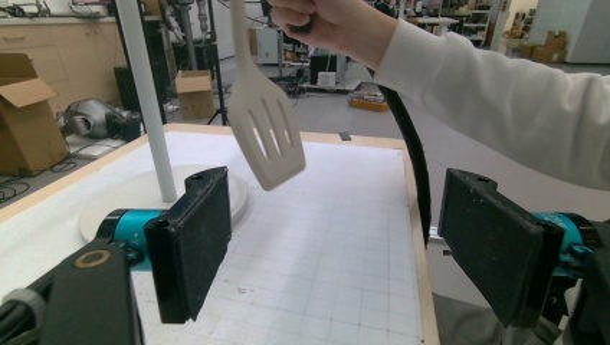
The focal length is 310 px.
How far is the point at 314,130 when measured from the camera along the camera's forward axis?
252.6 centimetres

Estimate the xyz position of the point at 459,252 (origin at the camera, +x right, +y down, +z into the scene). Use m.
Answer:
(0.045, 0.023, 0.090)

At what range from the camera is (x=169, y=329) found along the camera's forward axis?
25.9 cm

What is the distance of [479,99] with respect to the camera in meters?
0.34

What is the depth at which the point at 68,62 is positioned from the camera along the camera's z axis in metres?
2.49

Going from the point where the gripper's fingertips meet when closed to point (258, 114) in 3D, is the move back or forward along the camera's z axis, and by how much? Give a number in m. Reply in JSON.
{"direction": "forward", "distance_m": 0.156}

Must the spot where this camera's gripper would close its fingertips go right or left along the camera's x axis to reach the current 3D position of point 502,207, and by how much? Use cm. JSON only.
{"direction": "right", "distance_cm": 3.7}

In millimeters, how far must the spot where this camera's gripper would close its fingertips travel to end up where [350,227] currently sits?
277

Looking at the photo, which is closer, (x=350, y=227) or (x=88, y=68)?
(x=350, y=227)

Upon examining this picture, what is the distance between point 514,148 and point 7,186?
234.0 cm

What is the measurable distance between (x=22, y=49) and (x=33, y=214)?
2557 mm

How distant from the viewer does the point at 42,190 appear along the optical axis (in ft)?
1.52

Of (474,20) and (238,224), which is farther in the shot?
(474,20)

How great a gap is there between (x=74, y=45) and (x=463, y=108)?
10.298ft

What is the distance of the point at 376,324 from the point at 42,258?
13.95 inches

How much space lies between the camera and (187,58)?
3.31m

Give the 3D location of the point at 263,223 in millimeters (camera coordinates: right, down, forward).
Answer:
(-51, 63, 388)

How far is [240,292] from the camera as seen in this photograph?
0.964 ft

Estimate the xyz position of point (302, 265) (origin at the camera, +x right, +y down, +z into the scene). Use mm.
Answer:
(-3, 96, 325)

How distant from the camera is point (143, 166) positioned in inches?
21.08

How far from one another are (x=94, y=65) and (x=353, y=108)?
7.767ft

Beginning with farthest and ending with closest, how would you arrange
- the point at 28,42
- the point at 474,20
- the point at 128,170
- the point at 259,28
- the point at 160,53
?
1. the point at 474,20
2. the point at 259,28
3. the point at 160,53
4. the point at 28,42
5. the point at 128,170

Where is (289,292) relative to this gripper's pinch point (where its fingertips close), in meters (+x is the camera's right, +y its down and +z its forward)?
(-0.024, 0.106, 0.180)

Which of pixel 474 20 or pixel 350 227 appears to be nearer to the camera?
pixel 350 227

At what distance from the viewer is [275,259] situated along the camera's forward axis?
0.33 m

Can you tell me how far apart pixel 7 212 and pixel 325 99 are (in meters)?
3.13

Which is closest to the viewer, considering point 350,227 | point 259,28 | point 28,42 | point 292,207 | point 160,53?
point 350,227
